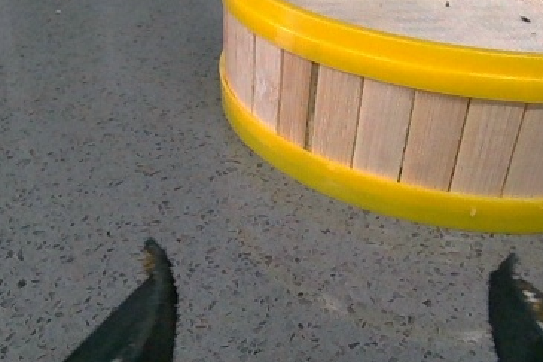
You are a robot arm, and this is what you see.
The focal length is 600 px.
1. What's the approach distance from the fingertips to the yellow-rimmed steamer basket at pixel column 467, row 140?
9.8 cm.
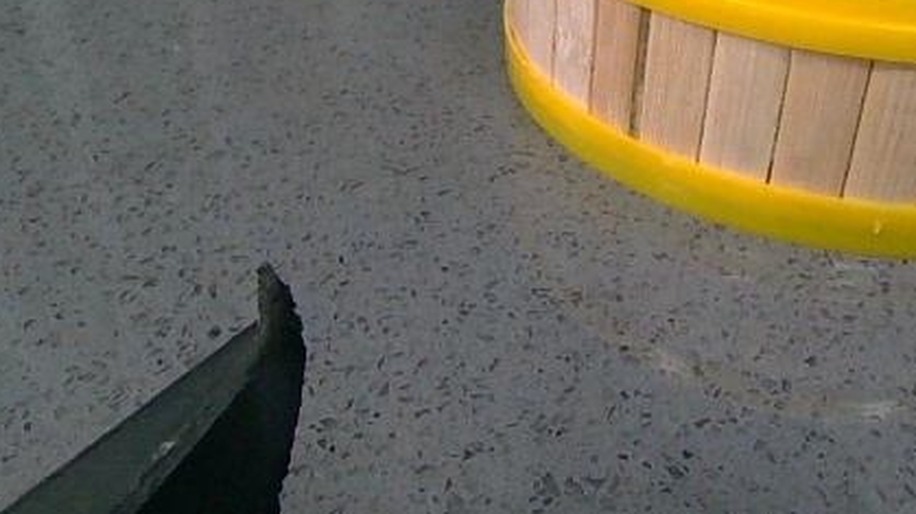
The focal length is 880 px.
2. What's the approach distance from the fingertips to the steamer basket at pixel column 866, row 14?
9.9 cm.
